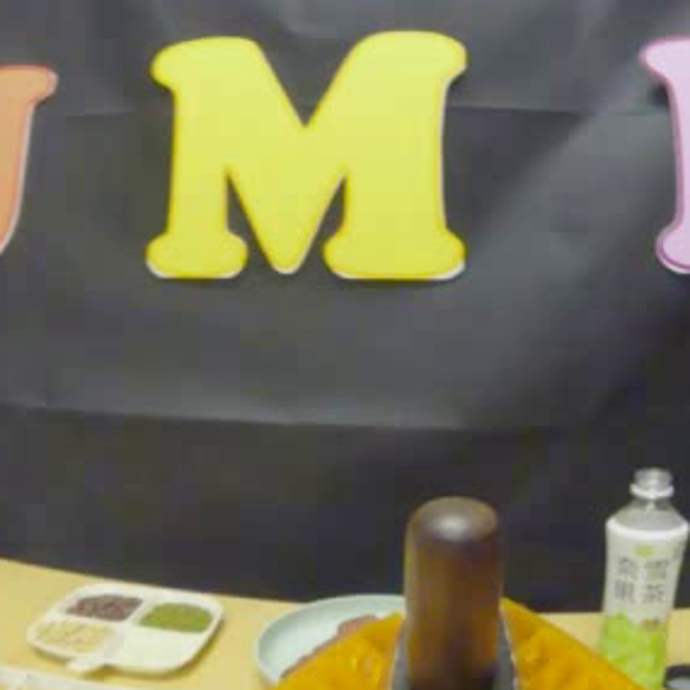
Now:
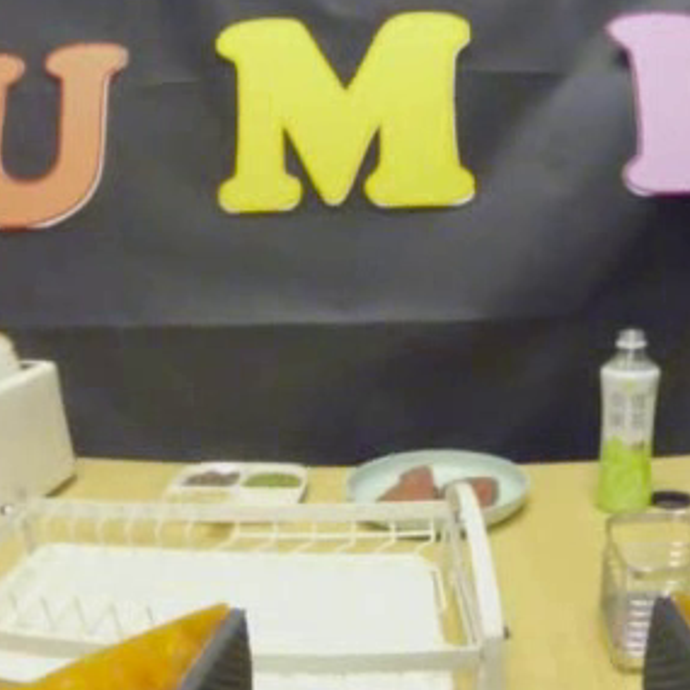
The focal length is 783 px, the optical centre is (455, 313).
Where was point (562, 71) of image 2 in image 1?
[583, 109]
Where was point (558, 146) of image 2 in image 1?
[573, 205]
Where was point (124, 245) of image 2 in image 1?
[40, 308]
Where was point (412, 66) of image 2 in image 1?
[389, 99]
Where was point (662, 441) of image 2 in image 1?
[688, 580]
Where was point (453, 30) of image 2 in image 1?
[444, 55]
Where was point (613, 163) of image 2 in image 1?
[644, 229]
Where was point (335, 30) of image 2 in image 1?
[296, 52]
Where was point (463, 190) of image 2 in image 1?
[448, 259]
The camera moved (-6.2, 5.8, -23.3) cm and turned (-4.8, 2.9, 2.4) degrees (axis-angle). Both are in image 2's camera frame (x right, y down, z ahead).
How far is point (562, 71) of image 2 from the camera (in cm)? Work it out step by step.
Same point in image 1: (583, 109)
Lens distortion: too large to triangulate
Depth: about 103.0 cm
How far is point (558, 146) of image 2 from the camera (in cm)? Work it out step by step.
Same point in image 1: (573, 205)
Lens distortion: too large to triangulate
Depth: about 104.0 cm
